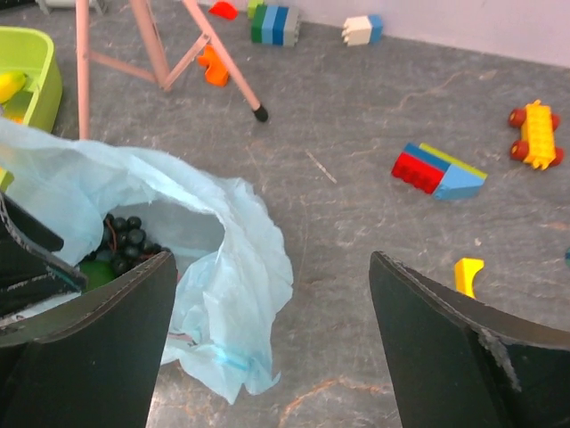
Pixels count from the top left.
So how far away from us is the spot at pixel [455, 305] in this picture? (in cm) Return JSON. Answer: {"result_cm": 9.1}
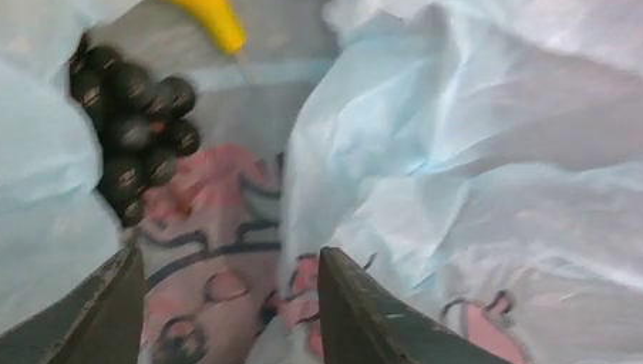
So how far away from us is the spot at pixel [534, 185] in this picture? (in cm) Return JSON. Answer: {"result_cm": 25.6}
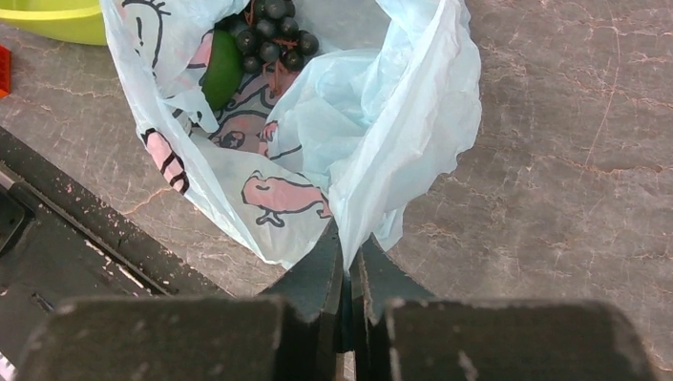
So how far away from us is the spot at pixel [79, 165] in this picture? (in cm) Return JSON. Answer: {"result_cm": 41.0}
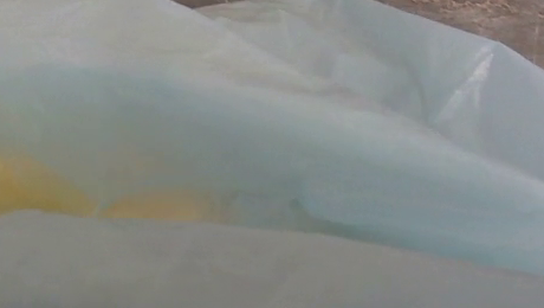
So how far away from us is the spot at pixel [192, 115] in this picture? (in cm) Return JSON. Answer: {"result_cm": 15.9}
